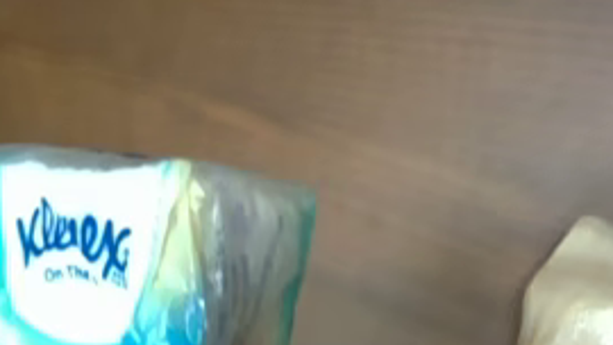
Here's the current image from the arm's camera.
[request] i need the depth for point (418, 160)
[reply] 0.398 metres, roughly.
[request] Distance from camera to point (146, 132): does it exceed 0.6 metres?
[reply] No.
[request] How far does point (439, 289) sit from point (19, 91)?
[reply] Roughly 0.290 metres.
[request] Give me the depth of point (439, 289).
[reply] Around 0.390 metres.
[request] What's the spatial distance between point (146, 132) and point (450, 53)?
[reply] About 0.180 metres.
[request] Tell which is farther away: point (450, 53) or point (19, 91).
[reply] That's point (19, 91).
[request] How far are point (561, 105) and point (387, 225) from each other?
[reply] The distance is about 0.104 metres.
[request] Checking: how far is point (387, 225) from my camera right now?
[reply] It's roughly 0.399 metres from the lens.
